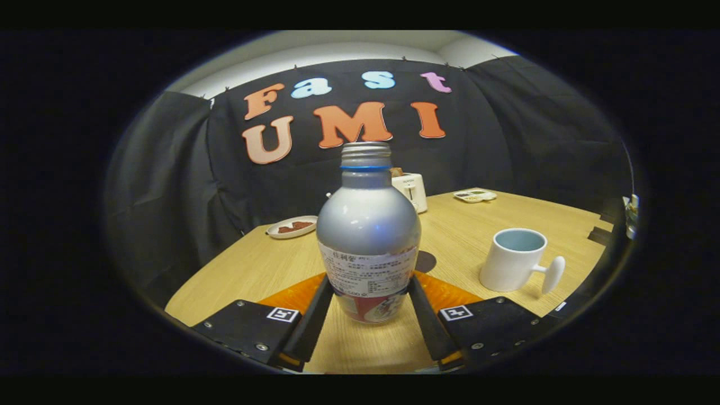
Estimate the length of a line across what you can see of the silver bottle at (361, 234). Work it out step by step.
Actual span ~ 5.9 cm
Endpoints: (318, 245), (419, 220)
Span in pixels = sqrt((419 - 318)**2 + (245 - 220)**2) = 104 px
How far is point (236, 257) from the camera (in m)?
0.44
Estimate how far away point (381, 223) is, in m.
0.09
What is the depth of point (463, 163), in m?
0.77
